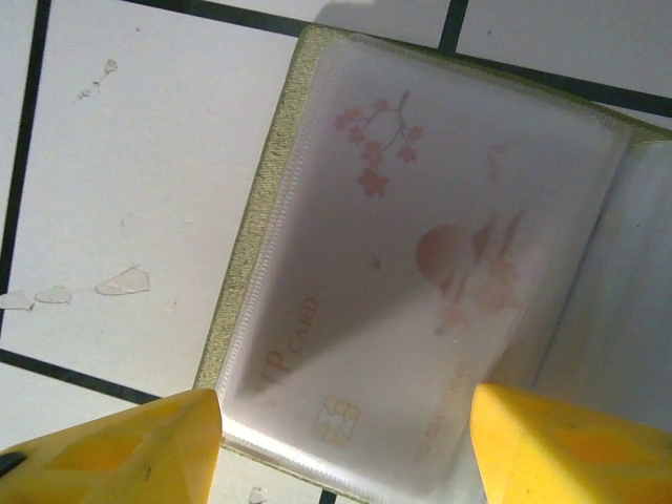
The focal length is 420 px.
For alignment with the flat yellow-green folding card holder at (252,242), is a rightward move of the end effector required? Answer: nope
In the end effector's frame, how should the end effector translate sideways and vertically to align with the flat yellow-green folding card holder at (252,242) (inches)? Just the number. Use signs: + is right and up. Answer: [-0.9, 1.2]
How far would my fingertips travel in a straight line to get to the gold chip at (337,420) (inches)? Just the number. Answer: 0.1
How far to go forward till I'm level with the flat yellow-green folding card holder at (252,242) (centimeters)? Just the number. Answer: 2.3
